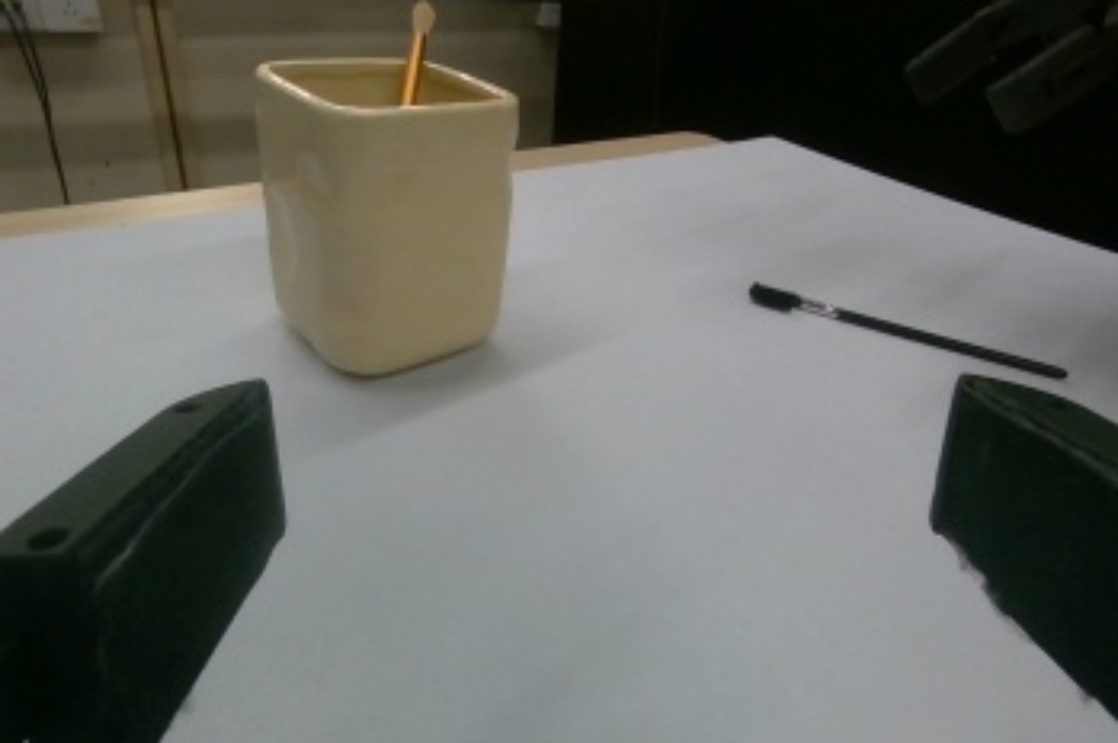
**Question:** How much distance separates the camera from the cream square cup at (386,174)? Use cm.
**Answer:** Approx. 23.8cm.

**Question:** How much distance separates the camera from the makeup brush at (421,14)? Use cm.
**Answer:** Approx. 30.0cm.

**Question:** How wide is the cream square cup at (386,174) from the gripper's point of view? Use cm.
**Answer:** Approx. 9.6cm.

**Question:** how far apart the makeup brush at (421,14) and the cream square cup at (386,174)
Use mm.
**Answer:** Approx. 107mm.

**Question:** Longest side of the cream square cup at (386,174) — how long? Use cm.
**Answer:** Approx. 13.7cm.

